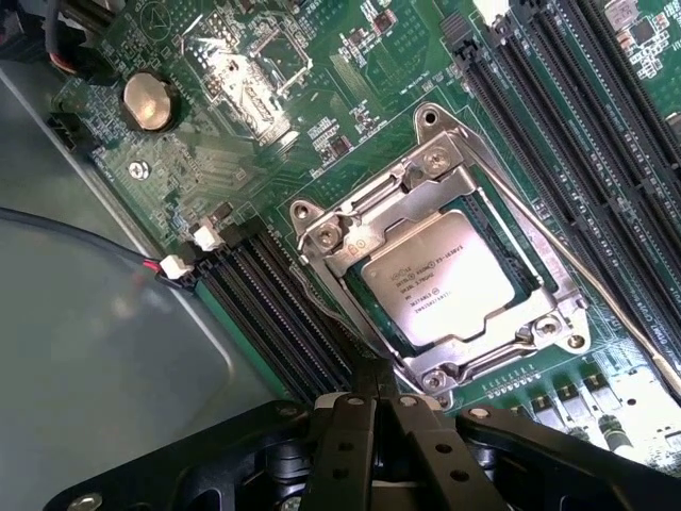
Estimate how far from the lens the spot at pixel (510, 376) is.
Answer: 16.1 cm
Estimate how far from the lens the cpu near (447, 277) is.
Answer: 14.6 cm
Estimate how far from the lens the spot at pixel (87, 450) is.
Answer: 11.8 cm
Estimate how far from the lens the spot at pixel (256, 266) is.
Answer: 16.7 cm
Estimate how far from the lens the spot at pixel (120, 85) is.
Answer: 16.0 cm
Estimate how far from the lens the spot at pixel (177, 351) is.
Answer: 16.3 cm
